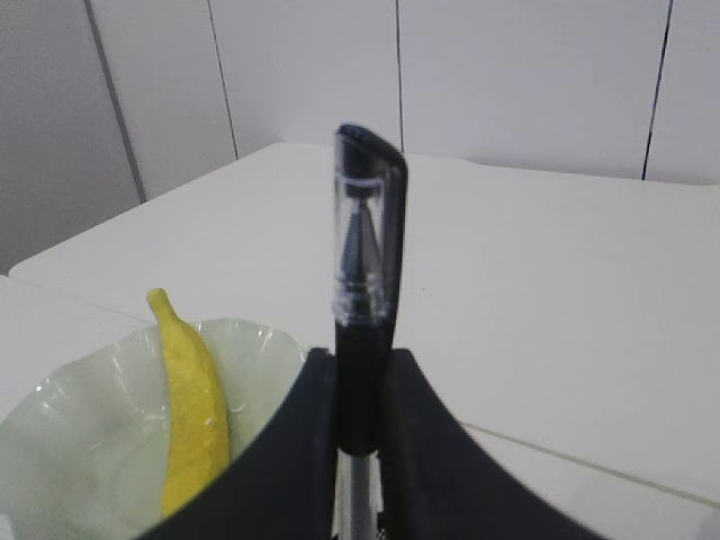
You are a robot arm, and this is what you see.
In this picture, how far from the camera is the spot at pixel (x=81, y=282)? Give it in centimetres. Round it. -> 68 centimetres
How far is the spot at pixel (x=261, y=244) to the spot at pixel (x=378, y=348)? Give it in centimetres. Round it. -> 64 centimetres
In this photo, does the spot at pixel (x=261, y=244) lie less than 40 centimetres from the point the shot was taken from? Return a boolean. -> False
